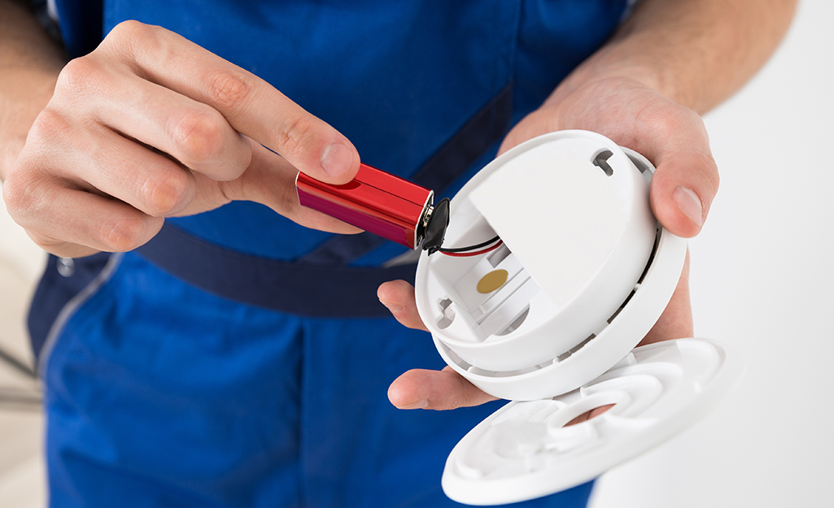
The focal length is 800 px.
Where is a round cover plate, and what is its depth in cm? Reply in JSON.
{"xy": [596, 441], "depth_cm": 24.8}
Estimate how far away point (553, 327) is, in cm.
27.1
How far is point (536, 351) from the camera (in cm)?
27.8
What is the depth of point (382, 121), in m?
0.36
